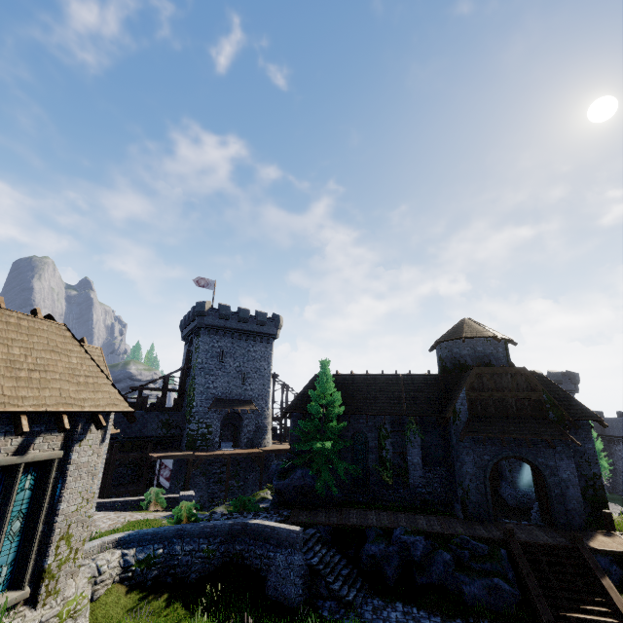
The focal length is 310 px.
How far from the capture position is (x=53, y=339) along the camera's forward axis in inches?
448

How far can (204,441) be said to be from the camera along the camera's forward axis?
35.3 meters

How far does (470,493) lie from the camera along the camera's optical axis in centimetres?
1886

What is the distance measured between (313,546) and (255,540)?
2929 mm

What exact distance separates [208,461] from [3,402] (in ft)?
97.8

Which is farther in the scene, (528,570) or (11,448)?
(528,570)

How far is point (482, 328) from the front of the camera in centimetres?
2541

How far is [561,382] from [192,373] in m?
54.9

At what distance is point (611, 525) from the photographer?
56.7 ft

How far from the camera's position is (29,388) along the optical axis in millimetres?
9469

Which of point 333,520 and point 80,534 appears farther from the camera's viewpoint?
point 333,520

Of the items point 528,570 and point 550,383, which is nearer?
point 528,570

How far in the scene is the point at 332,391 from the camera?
74.7 ft

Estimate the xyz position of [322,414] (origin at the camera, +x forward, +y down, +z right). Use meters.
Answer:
(22.42, 7.39, 0.81)

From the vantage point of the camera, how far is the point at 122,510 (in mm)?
21234

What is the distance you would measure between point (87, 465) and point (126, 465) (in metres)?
26.8

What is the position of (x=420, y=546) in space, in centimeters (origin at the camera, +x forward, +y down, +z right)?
(1533, 1157, 534)

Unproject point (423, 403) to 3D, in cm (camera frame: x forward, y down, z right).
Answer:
(2372, 700, 856)

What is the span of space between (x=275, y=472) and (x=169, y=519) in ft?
22.7

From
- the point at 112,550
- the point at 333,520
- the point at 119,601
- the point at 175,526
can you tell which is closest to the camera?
the point at 119,601

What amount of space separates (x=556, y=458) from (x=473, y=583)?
9.31 m

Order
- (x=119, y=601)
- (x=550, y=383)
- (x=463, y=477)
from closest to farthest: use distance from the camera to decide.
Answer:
(x=119, y=601), (x=463, y=477), (x=550, y=383)

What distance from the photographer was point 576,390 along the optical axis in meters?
48.3
